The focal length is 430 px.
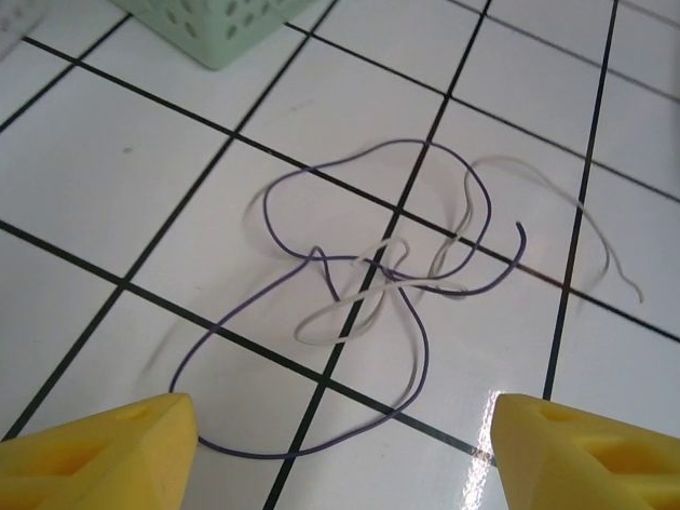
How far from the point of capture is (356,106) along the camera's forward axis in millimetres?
262

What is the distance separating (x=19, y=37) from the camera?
234 mm

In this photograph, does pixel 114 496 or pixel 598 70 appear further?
pixel 598 70

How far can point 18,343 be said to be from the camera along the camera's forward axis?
17.3 centimetres

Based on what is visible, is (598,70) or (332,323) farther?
(598,70)

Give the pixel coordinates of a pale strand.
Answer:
(318,337)

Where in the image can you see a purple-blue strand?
(424, 343)

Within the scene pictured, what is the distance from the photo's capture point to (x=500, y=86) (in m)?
0.292

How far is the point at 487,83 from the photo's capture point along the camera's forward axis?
0.958 ft

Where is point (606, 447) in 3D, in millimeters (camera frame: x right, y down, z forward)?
(45, 33, 72)

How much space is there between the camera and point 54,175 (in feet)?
0.679

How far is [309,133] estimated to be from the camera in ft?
0.807

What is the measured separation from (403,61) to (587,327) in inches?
7.88

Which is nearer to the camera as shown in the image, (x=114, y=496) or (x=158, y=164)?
(x=114, y=496)

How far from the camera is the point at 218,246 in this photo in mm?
206

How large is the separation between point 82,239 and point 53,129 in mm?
68

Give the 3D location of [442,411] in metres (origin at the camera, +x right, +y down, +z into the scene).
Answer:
(0.046, 0.070, 0.190)

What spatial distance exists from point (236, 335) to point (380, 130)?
14.7 cm

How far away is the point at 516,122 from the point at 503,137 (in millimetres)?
19
